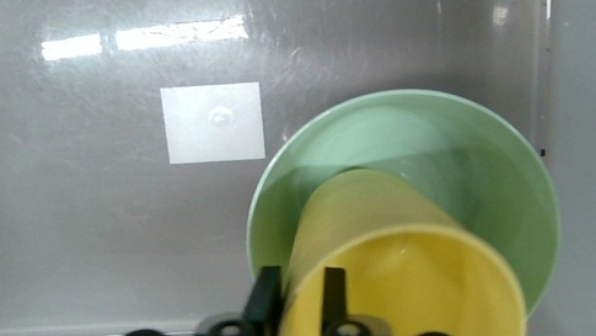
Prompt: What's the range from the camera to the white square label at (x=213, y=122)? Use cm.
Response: 21.8 centimetres, roughly.

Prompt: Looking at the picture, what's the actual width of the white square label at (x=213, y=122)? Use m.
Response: Approximately 0.045 metres.

